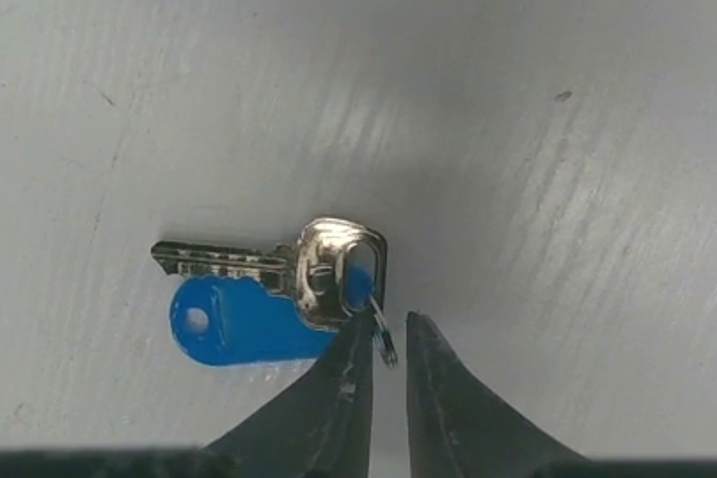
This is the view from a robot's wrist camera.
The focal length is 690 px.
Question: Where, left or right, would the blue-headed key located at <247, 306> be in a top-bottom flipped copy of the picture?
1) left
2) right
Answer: 1

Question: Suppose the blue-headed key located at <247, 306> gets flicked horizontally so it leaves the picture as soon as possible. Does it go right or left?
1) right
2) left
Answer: 2

